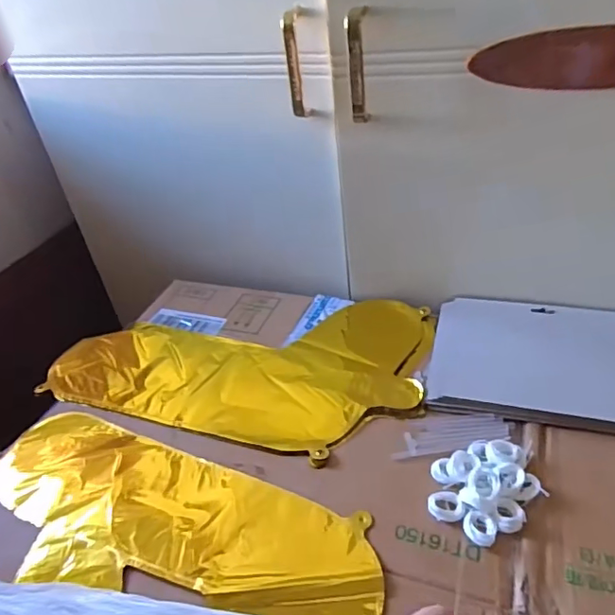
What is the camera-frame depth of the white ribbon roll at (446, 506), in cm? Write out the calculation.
Opposite edges: (427, 507), (466, 507)
True span across the view ≈ 3.1 cm
Span in the image = 466 - 427 = 39 px
Focal length ≈ 540 px
Depth = focal length × true span / span in the image = 540 × 3.1 / 39 = 42.9 cm
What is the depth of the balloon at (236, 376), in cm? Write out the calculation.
Opposite edges: (34, 391), (431, 351)
True span across the view ≈ 45.1 cm
Span in the image = √((431 - 34)² + (391 - 351)²) = 399 px
Depth = focal length × true span / span in the image = 540 × 45.1 / 399 = 61.0 cm
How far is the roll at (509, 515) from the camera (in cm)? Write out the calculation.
Opposite edges: (509, 498), (509, 534)
True span across the view ≈ 2.8 cm
Span in the image = 534 - 498 = 36 px
Depth = focal length × true span / span in the image = 540 × 2.8 / 36 = 42.0 cm
